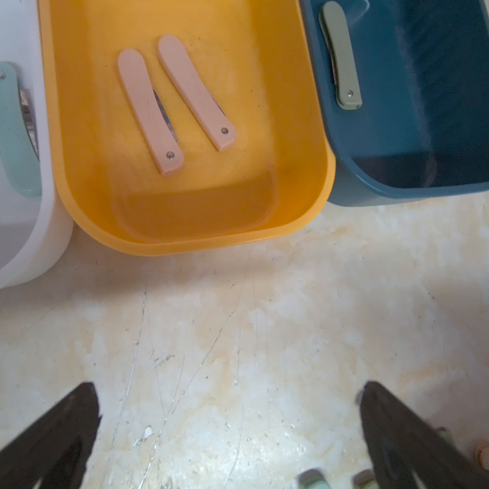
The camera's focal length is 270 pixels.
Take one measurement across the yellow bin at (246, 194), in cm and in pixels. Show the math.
True span ≈ 16.1 cm
Edges: (50, 131), (319, 108)
Span in pixels = √((319 - 50)² + (131 - 108)²) = 270 px
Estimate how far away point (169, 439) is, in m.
0.191
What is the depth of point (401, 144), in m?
0.260
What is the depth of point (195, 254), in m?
0.214
